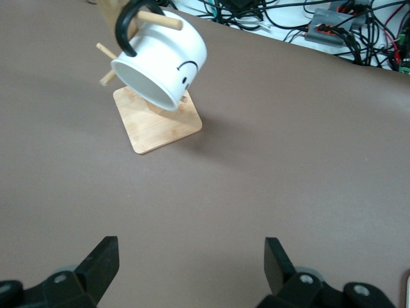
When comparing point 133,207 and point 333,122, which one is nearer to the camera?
point 133,207

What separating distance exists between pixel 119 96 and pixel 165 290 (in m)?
0.421

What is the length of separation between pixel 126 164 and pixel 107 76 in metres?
0.249

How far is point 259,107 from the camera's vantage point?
57.5cm

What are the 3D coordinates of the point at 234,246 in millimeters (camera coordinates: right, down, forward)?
(56, 186, 512)

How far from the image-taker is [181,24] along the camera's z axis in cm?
23.4

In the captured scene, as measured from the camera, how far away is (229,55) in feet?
1.966

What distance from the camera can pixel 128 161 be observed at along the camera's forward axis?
540 mm

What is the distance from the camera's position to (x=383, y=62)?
0.611m

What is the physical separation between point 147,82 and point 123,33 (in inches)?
3.09

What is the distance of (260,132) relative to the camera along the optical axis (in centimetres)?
56.3

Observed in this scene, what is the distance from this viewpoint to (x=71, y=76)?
22.66 inches

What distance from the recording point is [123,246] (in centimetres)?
50.5

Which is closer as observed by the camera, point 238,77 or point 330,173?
point 330,173

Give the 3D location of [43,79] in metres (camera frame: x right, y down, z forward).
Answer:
(-0.379, -0.178, 0.572)

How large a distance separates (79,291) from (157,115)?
0.486m

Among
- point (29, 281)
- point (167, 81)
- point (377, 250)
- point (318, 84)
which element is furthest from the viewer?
point (318, 84)
